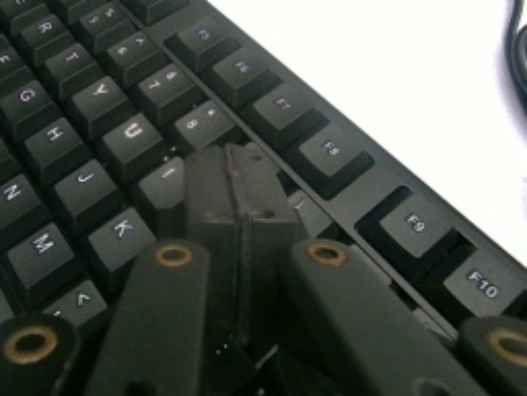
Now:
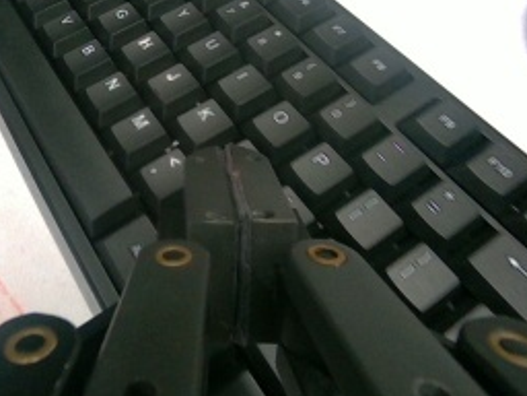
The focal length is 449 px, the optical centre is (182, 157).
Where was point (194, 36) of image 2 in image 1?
[112, 120]
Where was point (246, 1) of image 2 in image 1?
[173, 70]
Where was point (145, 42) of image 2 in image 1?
[53, 132]
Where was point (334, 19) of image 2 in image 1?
[278, 89]
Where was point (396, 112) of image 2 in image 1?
[354, 209]
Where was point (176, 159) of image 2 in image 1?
[85, 295]
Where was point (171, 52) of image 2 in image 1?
[85, 143]
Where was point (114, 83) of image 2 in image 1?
[14, 190]
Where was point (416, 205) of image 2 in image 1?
hidden
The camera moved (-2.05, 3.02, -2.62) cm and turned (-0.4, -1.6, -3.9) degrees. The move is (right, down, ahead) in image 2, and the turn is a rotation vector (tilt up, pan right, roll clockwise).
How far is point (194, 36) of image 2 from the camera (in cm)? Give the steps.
In image 1: (112, 120)
Lens distortion: small
Corrected for the turn = (112, 120) rotated by (0.4, 1.6, 3.9) degrees = (128, 113)
Parallax in y = 113 - 36 = 77 px
Pixels from centre = 113 - 157 = -44 px
Depth = (focal length · move down - pixels from centre · move ahead) / parallax = (449 · 3.02 - (-44) · (-2.62)) / 77 = (1355.98 - 115.28) / 77 = 1240.7 / 77 = 16.1 cm
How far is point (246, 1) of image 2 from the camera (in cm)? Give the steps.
In image 1: (173, 70)
Lens distortion: small
Corrected for the turn = (173, 70) rotated by (0.4, 1.6, 3.9) degrees = (192, 67)
Parallax in y = 67 - 1 = 66 px
Pixels from centre = 67 - 157 = -90 px
Depth = (focal length · move down - pixels from centre · move ahead) / parallax = (449 · 3.02 - (-90) · (-2.62)) / 66 = (1355.98 - 235.8) / 66 = 1120.18 / 66 = 17.0 cm
